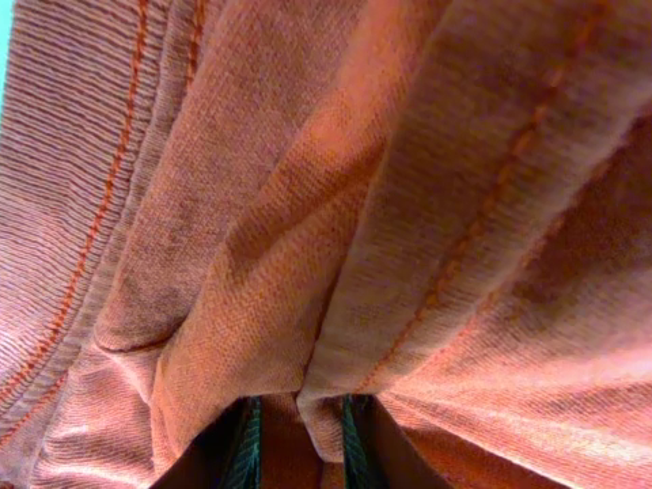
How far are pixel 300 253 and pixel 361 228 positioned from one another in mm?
12

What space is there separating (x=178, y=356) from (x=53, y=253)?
0.033 m

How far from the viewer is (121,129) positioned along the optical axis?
0.072 m

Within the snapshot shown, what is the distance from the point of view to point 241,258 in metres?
0.082

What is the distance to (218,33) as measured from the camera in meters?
0.065

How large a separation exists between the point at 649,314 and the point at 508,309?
0.024 meters

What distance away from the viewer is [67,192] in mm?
76

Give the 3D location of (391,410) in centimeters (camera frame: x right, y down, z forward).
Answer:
(1.5, 3.7, 9.9)

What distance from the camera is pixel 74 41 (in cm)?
6.4

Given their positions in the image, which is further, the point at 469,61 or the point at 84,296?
the point at 84,296

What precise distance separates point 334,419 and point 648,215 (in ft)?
0.223

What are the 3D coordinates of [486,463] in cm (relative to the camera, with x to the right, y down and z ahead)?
(4.0, 5.5, 11.1)

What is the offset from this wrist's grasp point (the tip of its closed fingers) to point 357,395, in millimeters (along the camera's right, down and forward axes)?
(12, -5, -10)

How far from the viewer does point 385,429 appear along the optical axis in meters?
0.070

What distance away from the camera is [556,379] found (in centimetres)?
8.9

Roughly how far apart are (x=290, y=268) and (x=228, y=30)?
4.0 centimetres

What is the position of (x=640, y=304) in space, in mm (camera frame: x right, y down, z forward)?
(56, 11, 80)

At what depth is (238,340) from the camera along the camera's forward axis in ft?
0.277

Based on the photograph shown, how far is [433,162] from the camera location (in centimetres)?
7.2

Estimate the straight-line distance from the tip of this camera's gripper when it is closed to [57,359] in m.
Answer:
0.057

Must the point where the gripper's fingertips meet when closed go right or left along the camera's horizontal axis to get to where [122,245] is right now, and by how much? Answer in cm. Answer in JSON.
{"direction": "left", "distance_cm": 3.4}

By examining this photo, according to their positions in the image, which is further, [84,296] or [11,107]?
[84,296]
